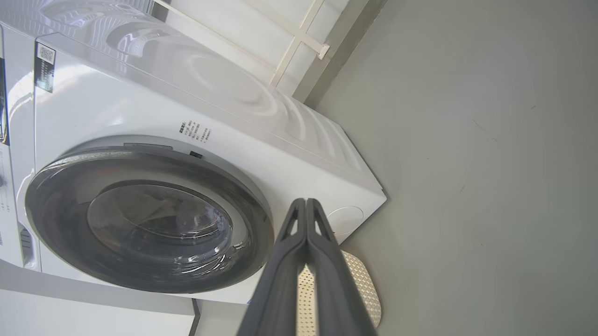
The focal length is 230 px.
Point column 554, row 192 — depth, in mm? 308
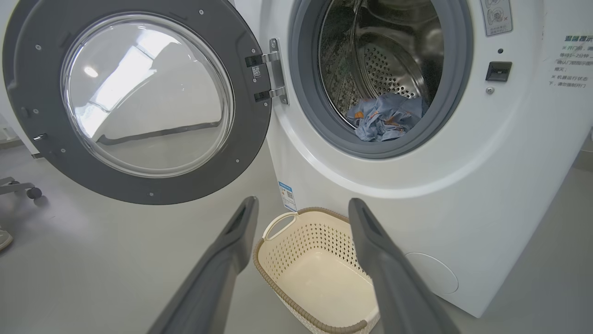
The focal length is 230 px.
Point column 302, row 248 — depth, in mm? 604
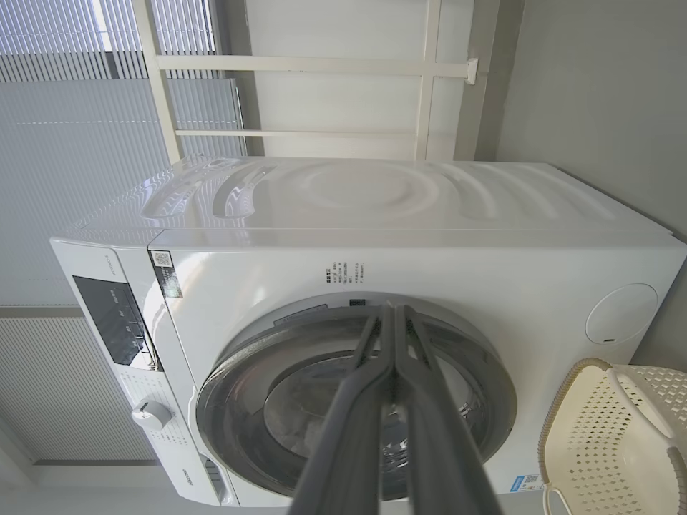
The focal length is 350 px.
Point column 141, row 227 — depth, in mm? 446
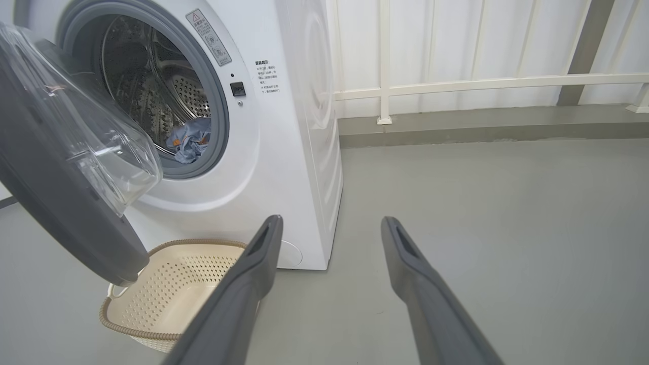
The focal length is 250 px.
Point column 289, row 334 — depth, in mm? 496
